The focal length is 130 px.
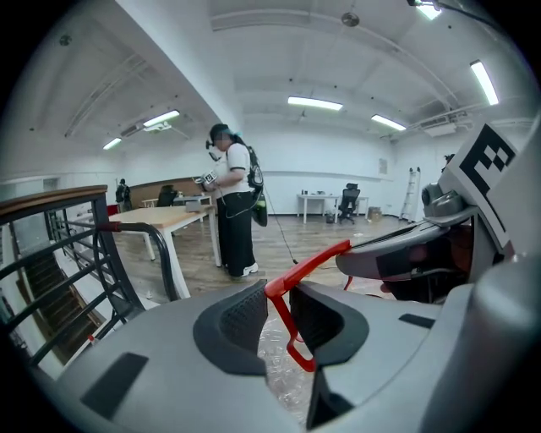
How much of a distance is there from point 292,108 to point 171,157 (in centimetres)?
446.9

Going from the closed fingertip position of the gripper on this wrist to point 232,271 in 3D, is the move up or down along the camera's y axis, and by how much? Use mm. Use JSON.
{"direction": "down", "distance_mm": 514}

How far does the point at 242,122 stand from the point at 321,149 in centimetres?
259.4

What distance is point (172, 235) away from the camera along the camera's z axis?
95.11 inches

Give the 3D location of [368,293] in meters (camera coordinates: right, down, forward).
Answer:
(0.880, 0.720, 0.955)

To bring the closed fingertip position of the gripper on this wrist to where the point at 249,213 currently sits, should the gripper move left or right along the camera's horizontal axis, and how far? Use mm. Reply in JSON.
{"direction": "left", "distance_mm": 242}

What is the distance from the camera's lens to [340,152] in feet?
12.30

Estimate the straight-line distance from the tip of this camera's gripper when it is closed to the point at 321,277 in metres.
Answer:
1.39

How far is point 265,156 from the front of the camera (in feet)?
12.52

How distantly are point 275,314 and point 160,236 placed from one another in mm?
940

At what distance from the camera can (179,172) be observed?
386.9 cm

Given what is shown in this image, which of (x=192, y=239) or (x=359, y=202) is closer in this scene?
(x=192, y=239)

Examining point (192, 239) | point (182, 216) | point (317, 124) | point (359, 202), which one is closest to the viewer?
point (182, 216)

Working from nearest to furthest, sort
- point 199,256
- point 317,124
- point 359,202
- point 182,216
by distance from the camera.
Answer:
point 182,216 → point 199,256 → point 317,124 → point 359,202

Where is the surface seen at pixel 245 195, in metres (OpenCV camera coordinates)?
(-0.259, -0.188, 1.108)

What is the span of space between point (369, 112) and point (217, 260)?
504.1 cm

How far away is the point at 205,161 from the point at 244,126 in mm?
1733

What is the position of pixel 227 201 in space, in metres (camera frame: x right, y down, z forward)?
(-0.406, -0.132, 1.067)

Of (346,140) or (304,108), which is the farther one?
(346,140)

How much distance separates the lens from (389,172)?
3869mm

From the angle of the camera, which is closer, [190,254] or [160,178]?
[190,254]

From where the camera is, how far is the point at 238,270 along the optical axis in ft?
4.02

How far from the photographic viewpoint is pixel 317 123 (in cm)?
351.4

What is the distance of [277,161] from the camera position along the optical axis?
3854mm

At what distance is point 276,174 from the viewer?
4014 millimetres

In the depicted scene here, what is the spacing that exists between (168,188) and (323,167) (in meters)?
4.22

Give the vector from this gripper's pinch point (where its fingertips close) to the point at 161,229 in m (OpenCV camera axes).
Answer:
(-0.656, 0.018, 0.480)
